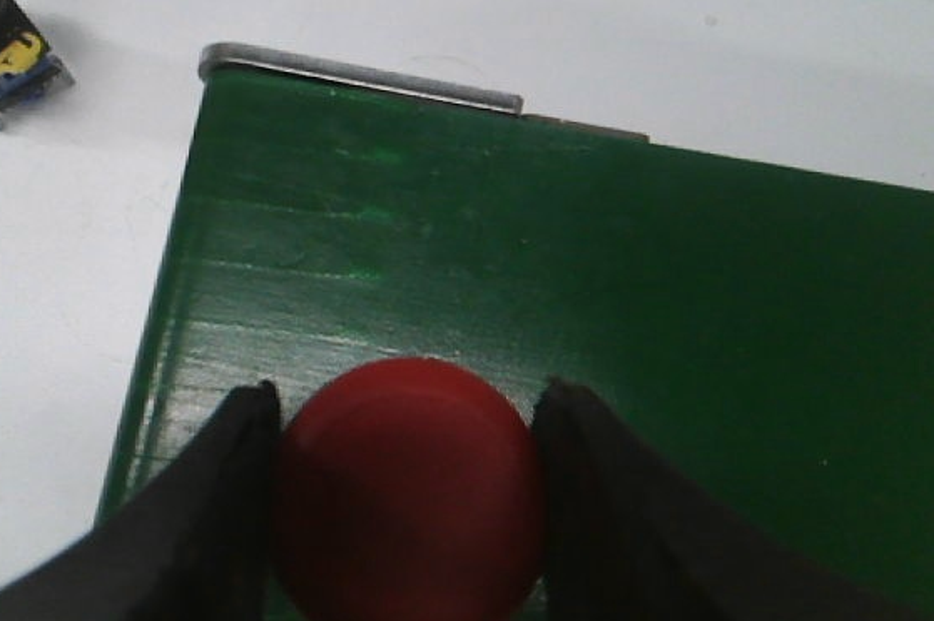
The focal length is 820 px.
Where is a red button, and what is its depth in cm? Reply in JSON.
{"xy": [408, 509], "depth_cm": 11.1}
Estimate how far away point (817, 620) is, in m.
0.065
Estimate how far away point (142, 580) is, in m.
0.071
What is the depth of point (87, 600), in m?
0.068
